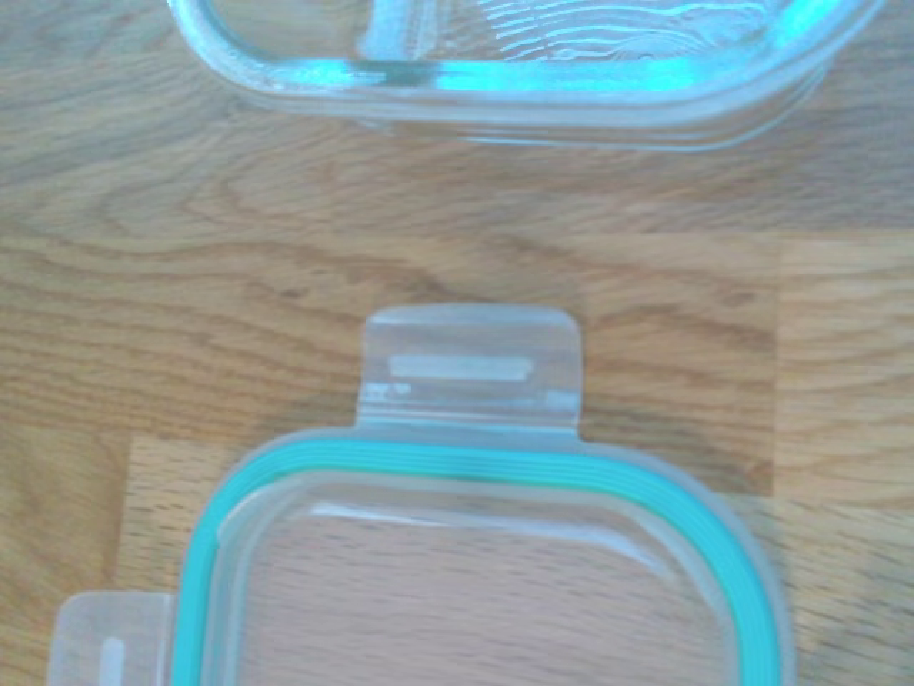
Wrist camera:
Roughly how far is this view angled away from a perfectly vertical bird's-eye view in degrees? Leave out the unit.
24
